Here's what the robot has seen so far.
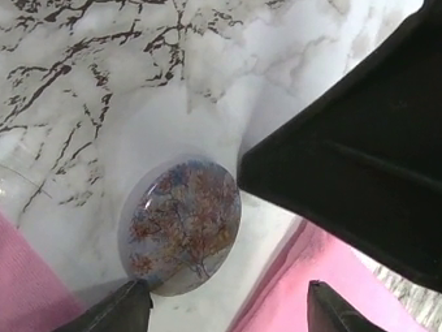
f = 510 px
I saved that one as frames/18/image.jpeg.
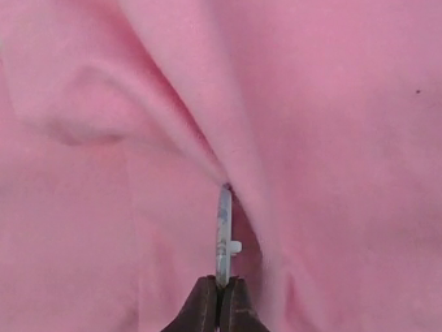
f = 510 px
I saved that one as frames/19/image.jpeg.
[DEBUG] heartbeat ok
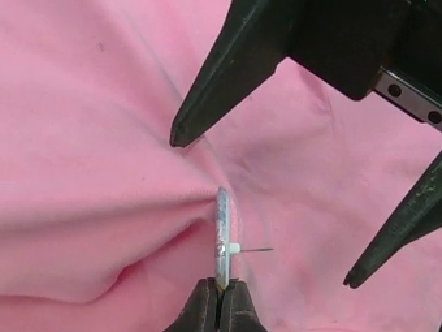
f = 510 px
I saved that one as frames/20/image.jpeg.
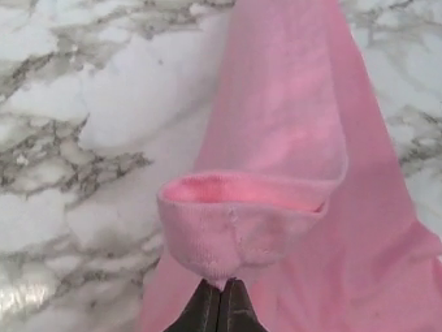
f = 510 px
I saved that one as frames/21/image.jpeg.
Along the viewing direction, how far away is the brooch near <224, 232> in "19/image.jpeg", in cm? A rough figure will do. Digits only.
15
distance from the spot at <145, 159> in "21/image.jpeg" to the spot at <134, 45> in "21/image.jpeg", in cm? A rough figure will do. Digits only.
9
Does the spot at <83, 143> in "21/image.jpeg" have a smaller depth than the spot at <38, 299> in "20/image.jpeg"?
no
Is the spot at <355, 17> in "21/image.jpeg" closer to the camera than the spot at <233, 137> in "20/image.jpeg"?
no
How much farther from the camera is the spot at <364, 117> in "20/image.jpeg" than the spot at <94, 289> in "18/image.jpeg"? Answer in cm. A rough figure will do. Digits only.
31
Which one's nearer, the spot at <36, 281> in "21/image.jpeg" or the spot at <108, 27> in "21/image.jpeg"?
spot at <36, 281> in "21/image.jpeg"
